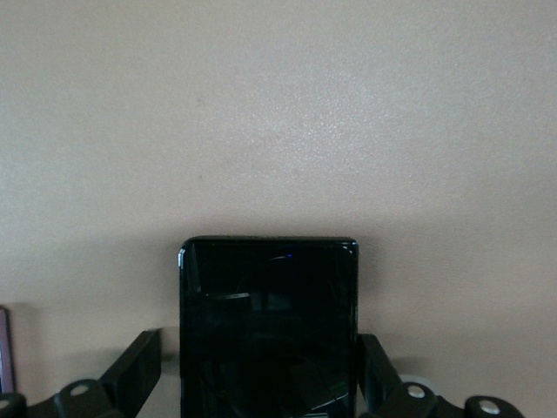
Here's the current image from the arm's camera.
**depth from camera for the black slab phone at (x=271, y=313)
(in meters) Leave out the unit.**
0.130

**How far off is the black slab phone at (x=271, y=313) from pixel (x=352, y=192), in meters? Leave out the unit.**
0.059

**Estimate the distance that separates pixel (x=474, y=111) and pixel (x=198, y=118). (in meters) Leave out the unit.**
0.113

**How far back from the lens is pixel (x=406, y=273), in meters? Leave out the unit.**
0.141

**Is the gap between the camera and pixel (x=311, y=351) smaller than 0.3 meters?**
yes

**How far is pixel (x=111, y=166) from me, looking through this camera, in meters? Leave out the unit.**
0.142

